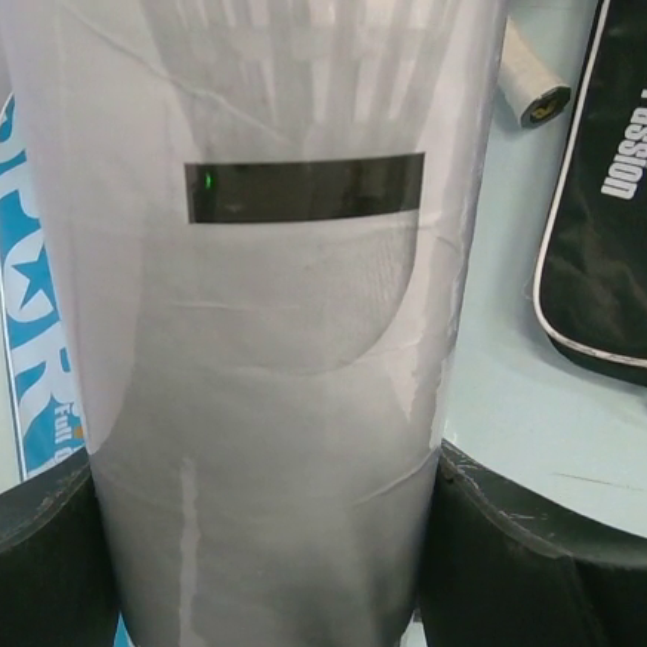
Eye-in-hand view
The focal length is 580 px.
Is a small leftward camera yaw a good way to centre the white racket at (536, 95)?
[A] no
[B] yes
A
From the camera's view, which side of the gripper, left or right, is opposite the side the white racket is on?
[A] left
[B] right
A
